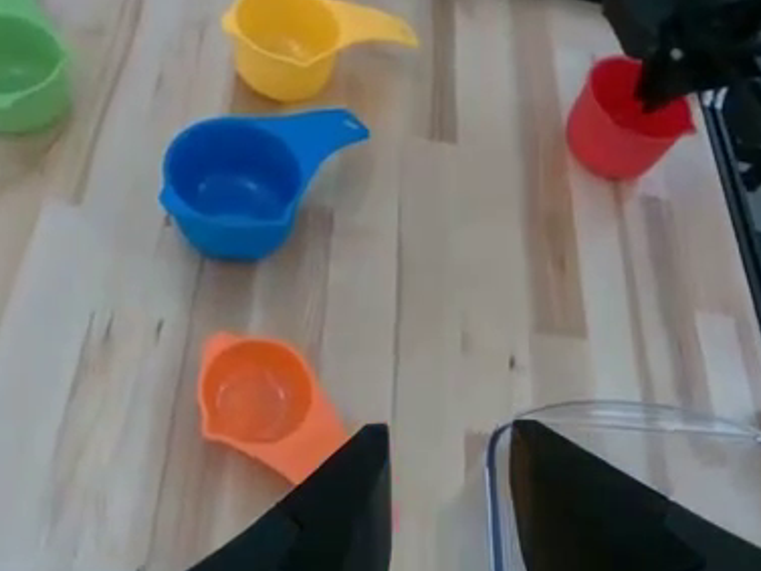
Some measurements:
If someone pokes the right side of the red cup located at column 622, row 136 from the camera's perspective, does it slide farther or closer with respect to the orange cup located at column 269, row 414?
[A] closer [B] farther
[A] closer
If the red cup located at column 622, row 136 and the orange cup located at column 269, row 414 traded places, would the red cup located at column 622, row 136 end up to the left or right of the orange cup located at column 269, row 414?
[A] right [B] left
[B] left
